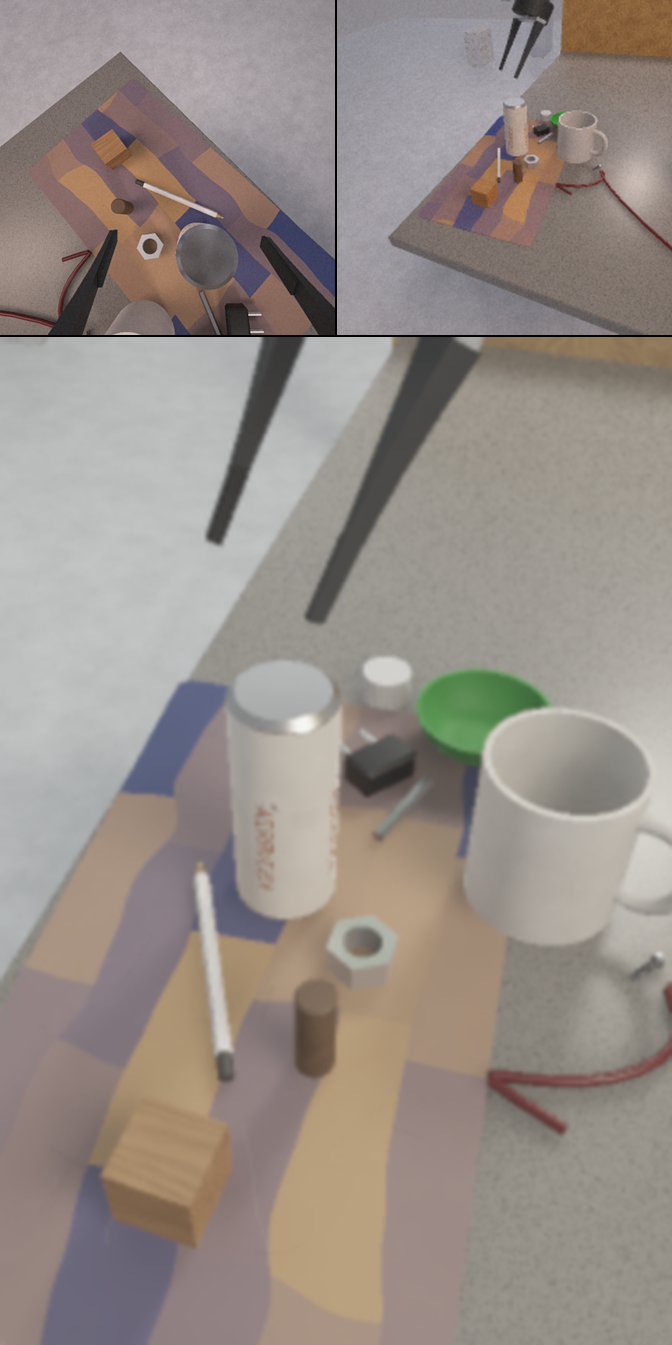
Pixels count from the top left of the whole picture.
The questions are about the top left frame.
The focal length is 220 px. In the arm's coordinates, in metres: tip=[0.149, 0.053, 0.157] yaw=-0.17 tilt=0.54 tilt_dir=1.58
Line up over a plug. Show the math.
Plug: pixel (239, 319)
Going straight down, the gripper lands at: (186, 231)
Error right in the image ≈ 0.068 m
Error up in the image ≈ -0.106 m
Image right, in the arm's axes = (cos(yaw), sin(yaw)) = (cos(-0.17), sin(-0.17)) = (0.986, -0.169)
Image up, in the arm's axes = (-sin(yaw), cos(yaw)) = (0.169, 0.986)
Move = error right * image right + error up * image up = 0.068 * (0.986, -0.169) + (-0.106) * (0.169, 0.986) = (0.049, -0.116) m
New position = tip + move = (0.149, 0.053) + (0.049, -0.116) = (0.198, -0.063) m
Distance to move = sqrt(0.049^2 + (-0.116)^2) = 0.126 m
Lined up before the move (within 0.02 m)? 0.126 >= 0.02, so no
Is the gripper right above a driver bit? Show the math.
Driver bit: pixel (209, 313)
Going straight down, the gripper lands at: (186, 231)
Error right in the image ≈ 0.033 m
Error up in the image ≈ -0.106 m
Image right, in the arm's axes = (cos(yaw), sin(yaw)) = (cos(-0.17), sin(-0.17)) = (0.986, -0.169)
Image up, in the arm's axes = (-sin(yaw), cos(yaw)) = (0.169, 0.986)
Move = error right * image right + error up * image up = 0.033 * (0.986, -0.169) + (-0.106) * (0.169, 0.986) = (0.015, -0.110) m
New position = tip + move = (0.149, 0.053) + (0.015, -0.110) = (0.164, -0.057) m
Distance to move = sqrt(0.015^2 + (-0.110)^2) = 0.111 m
Lined up (within 0.02 m)? 0.111 >= 0.02, so no
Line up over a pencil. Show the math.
Pencil: pixel (178, 199)
Going straight down, the gripper lands at: (186, 231)
Error right in the image ≈ -0.011 m
Error up in the image ≈ 0.039 m
Image right, in the arm's axes = (cos(yaw), sin(yaw)) = (cos(-0.17), sin(-0.17)) = (0.986, -0.169)
Image up, in the arm's axes = (-sin(yaw), cos(yaw)) = (0.169, 0.986)
Move = error right * image right + error up * image up = -0.011 * (0.986, -0.169) + 0.039 * (0.169, 0.986) = (-0.004, 0.040) m
New position = tip + move = (0.149, 0.053) + (-0.004, 0.040) = (0.145, 0.093) m
Distance to move = sqrt((-0.004)^2 + 0.040^2) = 0.040 m
Lined up before the move (within 0.02 m)? 0.040 >= 0.02, so no
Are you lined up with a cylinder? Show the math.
Cylinder: pixel (122, 207)
Going straight down, the gripper lands at: (186, 231)
Error right in the image ≈ -0.081 m
Error up in the image ≈ 0.023 m
Image right, in the arm's axes = (cos(yaw), sin(yaw)) = (cos(-0.17), sin(-0.17)) = (0.986, -0.169)
Image up, in the arm's axes = (-sin(yaw), cos(yaw)) = (0.169, 0.986)
Move = error right * image right + error up * image up = -0.081 * (0.986, -0.169) + 0.023 * (0.169, 0.986) = (-0.076, 0.036) m
New position = tip + move = (0.149, 0.053) + (-0.076, 0.036) = (0.073, 0.089) m
Distance to move = sqrt((-0.076)^2 + 0.036^2) = 0.084 m
Lined up (within 0.02 m)? 0.084 >= 0.02, so no
